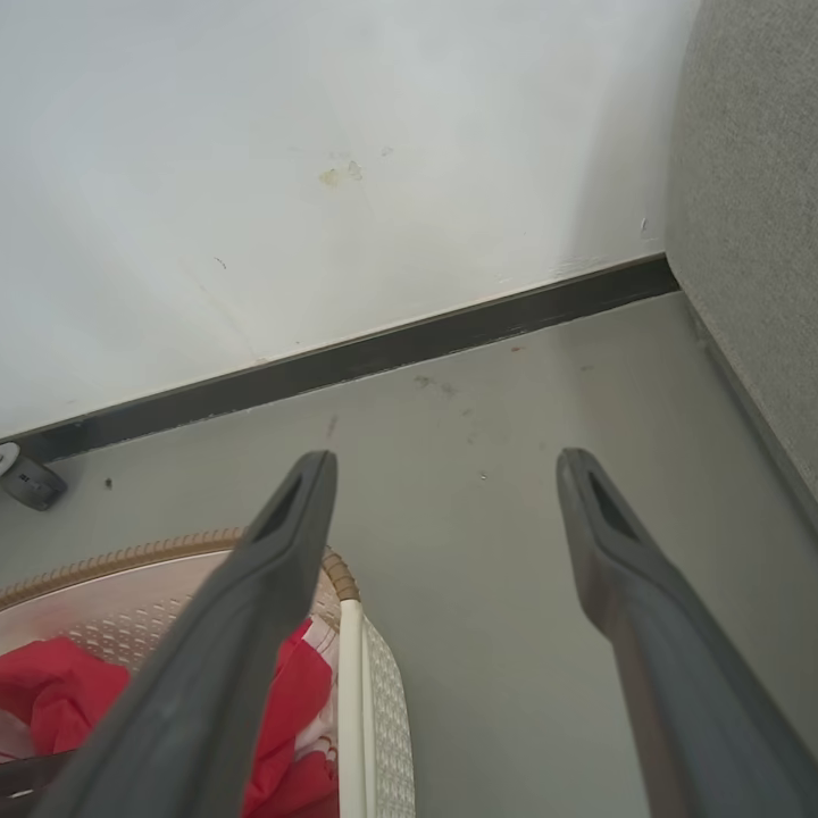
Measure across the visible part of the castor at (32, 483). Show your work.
Real span ≈ 5.7 cm
Endpoints: (12, 465), (54, 503)
Apparent span = √((54 − 12)² + (503 − 465)²) = 57 px
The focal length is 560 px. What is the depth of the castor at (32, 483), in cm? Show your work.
Distance from the camera = focal length × real span / apparent span = 560 × 5.7 / 57 = 56.0 cm
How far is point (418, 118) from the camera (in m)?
0.418
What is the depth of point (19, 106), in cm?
38.0
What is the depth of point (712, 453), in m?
0.457
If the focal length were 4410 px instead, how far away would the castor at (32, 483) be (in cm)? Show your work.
Distance from the camera = focal length × real span / apparent span = 4410 × 5.7 / 57 = 441.0 cm
